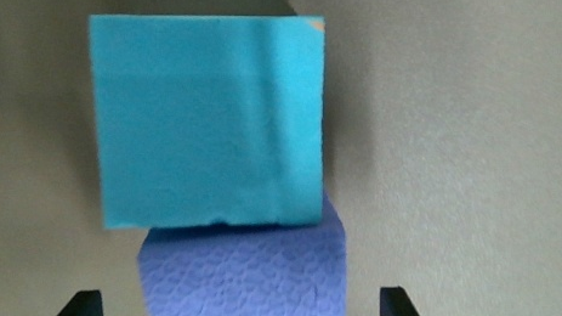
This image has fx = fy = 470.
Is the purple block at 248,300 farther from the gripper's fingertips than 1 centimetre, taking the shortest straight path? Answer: yes
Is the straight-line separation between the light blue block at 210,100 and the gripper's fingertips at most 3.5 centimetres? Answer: no
